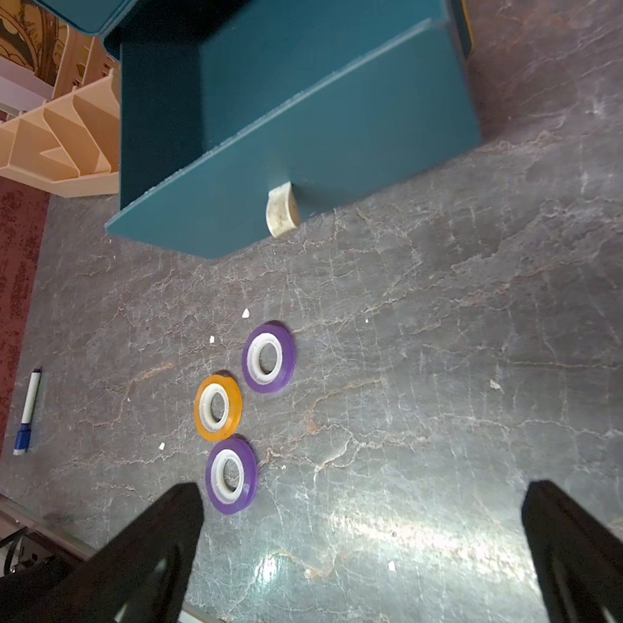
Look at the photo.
**Question:** Identify whether the purple roll located at (233, 450) is left or right of the gripper in the image. Reply in plain English.
**Answer:** Hmm, left.

**Question:** How much approach distance remains between the fingertips and the purple roll located at (233, 450)? Reply in plain English.
**Answer:** Estimated 0.148 m.

